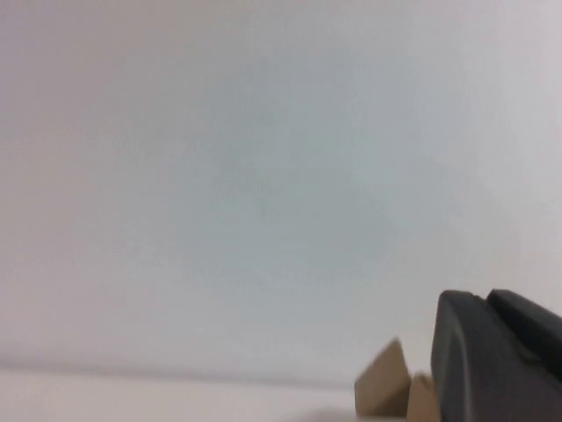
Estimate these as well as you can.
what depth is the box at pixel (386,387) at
0.563 m
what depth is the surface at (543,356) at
0.082 m
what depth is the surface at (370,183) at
0.754 m
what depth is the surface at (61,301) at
0.740 m
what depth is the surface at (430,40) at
0.705 m
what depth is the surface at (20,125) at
0.684 m
